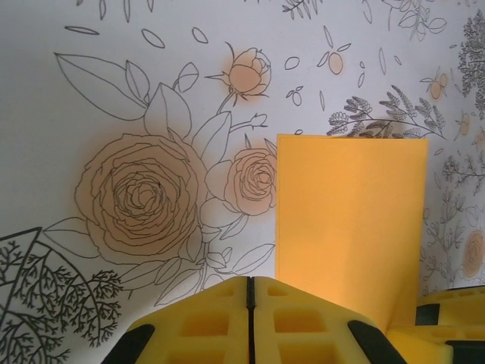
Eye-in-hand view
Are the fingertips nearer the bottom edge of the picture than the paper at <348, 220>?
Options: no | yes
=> yes
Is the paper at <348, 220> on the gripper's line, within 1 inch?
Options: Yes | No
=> No
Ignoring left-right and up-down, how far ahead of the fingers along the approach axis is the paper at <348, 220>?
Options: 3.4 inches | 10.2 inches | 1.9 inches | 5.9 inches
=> 1.9 inches
